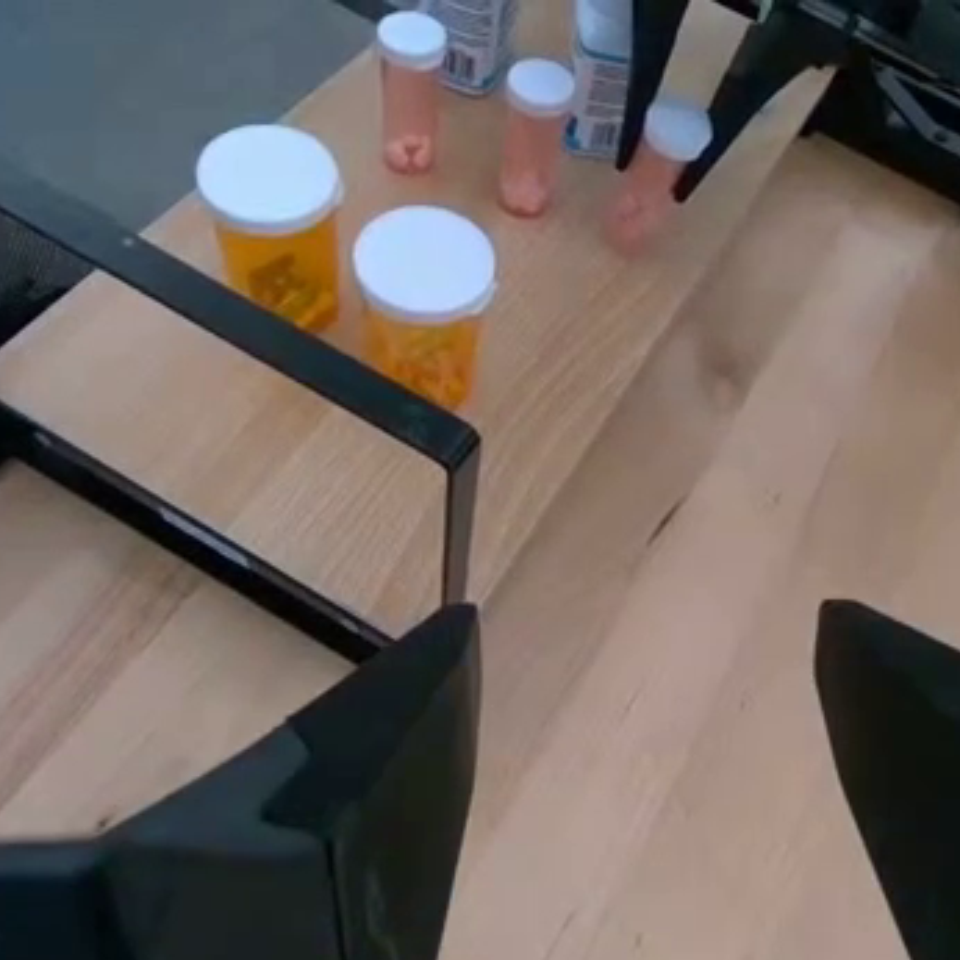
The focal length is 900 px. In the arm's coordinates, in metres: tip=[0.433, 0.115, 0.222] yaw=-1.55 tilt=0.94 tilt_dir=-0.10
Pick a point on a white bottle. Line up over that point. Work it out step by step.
White bottle: pixel (597, 112)
Going straight down, the gripper lands at: (502, 913)
Gap right in the picture ~ 0.019 m
Gap up in the picture ~ 0.316 m
Picture right, in the arm's axes = (cos(yaw), sin(yaw)) = (cos(-1.55), sin(-1.55)) = (0.021, -1.000)
Picture up, in the arm's axes = (-sin(yaw), cos(yaw)) = (1.000, 0.021)
Move = gap right * picture right + gap up * picture up = 0.019 * (0.021, -1.000) + 0.316 * (1.000, 0.021) = (0.316, -0.012) m
New position = tip + move = (0.433, 0.115) + (0.316, -0.012) = (0.749, 0.103) m
Distance to move = sqrt(0.316**2 + (-0.012)**2) = 0.316 m
Lined up already (within 0.02 m)? 0.316 >= 0.02, so no
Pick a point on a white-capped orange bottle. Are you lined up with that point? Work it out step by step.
White-capped orange bottle: pixel (678, 126)
Going straight down, the gripper lands at: (502, 913)
Gap right in the picture ~ 0.041 m
Gap up in the picture ~ 0.254 m
Picture right, in the arm's axes = (cos(yaw), sin(yaw)) = (cos(-1.55), sin(-1.55)) = (0.021, -1.000)
Picture up, in the arm's axes = (-sin(yaw), cos(yaw)) = (1.000, 0.021)
Move = gap right * picture right + gap up * picture up = 0.041 * (0.021, -1.000) + 0.254 * (1.000, 0.021) = (0.255, -0.036) m
New position = tip + move = (0.433, 0.115) + (0.255, -0.036) = (0.688, 0.079) m
Distance to move = sqrt(0.255**2 + (-0.036)**2) = 0.258 m
Lined up (within 0.02 m)? 0.258 >= 0.02, so no
